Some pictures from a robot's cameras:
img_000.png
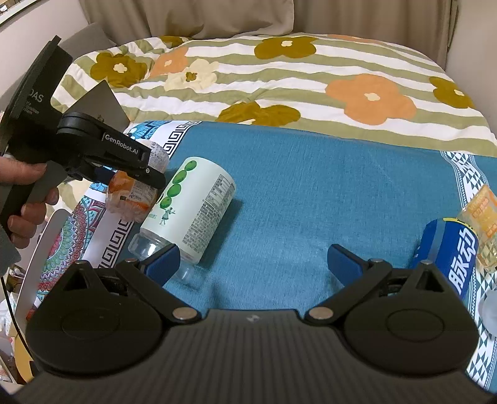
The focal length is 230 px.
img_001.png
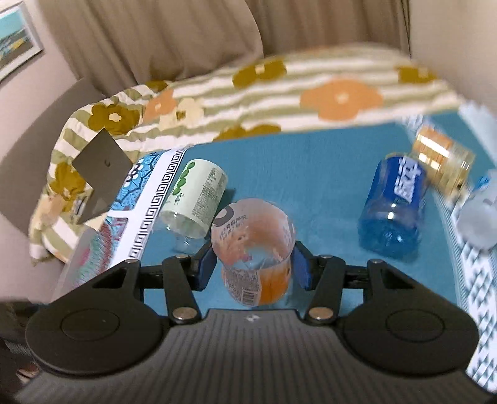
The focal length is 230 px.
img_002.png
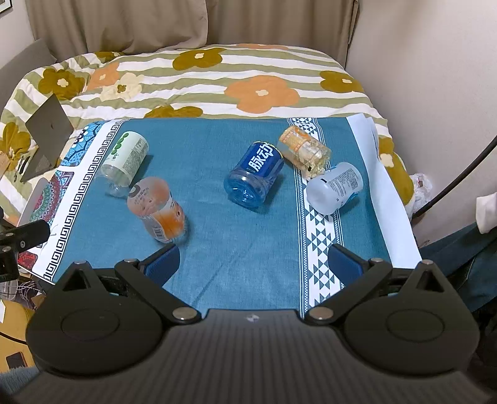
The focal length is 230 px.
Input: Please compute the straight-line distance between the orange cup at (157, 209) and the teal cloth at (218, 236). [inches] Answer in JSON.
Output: {"result_in": 4.2}
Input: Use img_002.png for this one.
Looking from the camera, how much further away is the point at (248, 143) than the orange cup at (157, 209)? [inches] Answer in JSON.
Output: {"result_in": 7.2}
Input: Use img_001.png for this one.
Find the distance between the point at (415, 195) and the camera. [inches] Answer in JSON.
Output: {"result_in": 6.8}
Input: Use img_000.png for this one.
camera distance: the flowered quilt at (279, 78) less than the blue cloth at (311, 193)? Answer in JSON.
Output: {"result": false}
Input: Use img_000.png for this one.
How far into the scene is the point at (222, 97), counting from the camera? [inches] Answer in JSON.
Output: {"result_in": 28.5}
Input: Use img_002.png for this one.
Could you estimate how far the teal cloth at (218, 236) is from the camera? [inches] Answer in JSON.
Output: {"result_in": 13.1}
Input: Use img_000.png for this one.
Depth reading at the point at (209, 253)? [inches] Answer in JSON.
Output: {"result_in": 8.8}
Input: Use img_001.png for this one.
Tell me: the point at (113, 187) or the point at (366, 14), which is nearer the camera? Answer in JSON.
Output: {"result": "point at (113, 187)"}
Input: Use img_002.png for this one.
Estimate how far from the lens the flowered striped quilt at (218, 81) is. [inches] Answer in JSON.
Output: {"result_in": 35.7}
